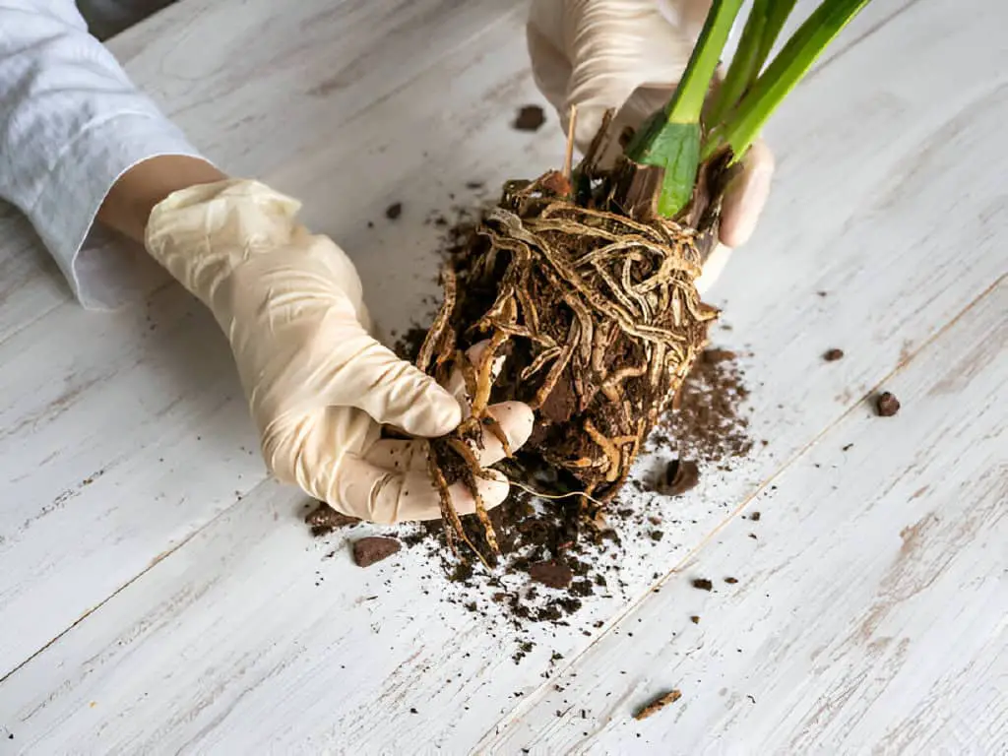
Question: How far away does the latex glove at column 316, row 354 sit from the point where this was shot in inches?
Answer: 21.9 inches

